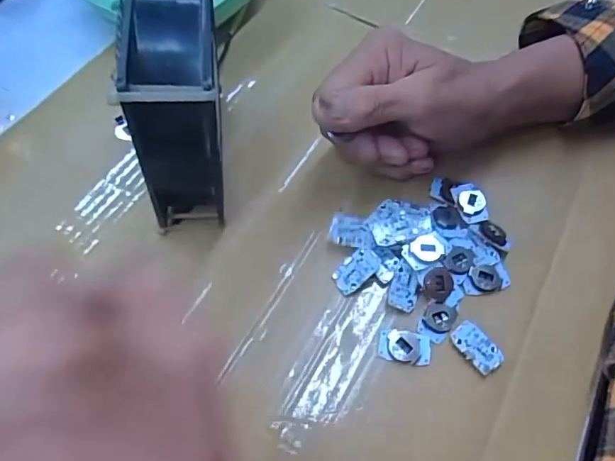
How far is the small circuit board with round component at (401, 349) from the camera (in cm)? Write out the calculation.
Endpoints: (378, 342), (431, 351)
Actual size ≈ 3.1 cm
Size in the image = √((431 - 378)² + (351 - 342)²) = 54 px
Focal length ≈ 480 px
Distance = focal length · actual size / size in the image = 480 · 3.1 / 54 = 27.6 cm
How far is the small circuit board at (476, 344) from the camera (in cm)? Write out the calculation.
Endpoints: (456, 326), (497, 369)
Actual size ≈ 3.4 cm
Size in the image = √((497 - 456)² + (369 - 326)²) = 59 px
Distance = focal length · actual size / size in the image = 480 · 3.4 / 59 = 27.7 cm
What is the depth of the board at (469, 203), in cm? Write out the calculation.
Endpoints: (464, 183), (477, 223)
Actual size ≈ 2.8 cm
Size in the image = √((477 - 464)² + (223 - 183)²) = 42 px
Distance = focal length · actual size / size in the image = 480 · 2.8 / 42 = 32.0 cm
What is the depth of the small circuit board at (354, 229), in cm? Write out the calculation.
Endpoints: (329, 235), (372, 235)
Actual size ≈ 2.7 cm
Size in the image = 372 - 329 = 43 px
Distance = focal length · actual size / size in the image = 480 · 2.7 / 43 = 30.1 cm
